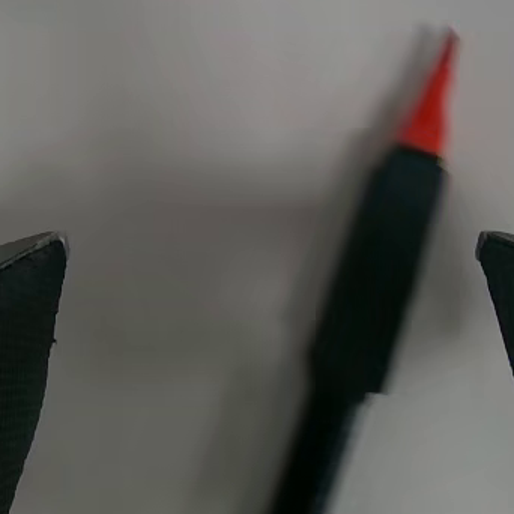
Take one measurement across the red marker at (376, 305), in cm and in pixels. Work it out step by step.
Physical size ≈ 1.5 cm
Edge pixels: (328, 290), (405, 314)
Size in pixels = √((405 - 328)² + (314 - 290)²) = 81 px
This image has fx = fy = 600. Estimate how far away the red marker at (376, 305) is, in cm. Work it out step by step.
Distance from the camera = focal length × physical size / size in pixels = 600 × 1.5 / 81 = 11.1 cm
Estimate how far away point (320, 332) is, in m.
0.110
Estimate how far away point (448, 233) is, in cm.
11.4
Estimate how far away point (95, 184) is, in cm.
11.8
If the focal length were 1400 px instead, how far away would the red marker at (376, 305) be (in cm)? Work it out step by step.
Distance from the camera = focal length × physical size / size in pixels = 1400 × 1.5 / 81 = 25.9 cm
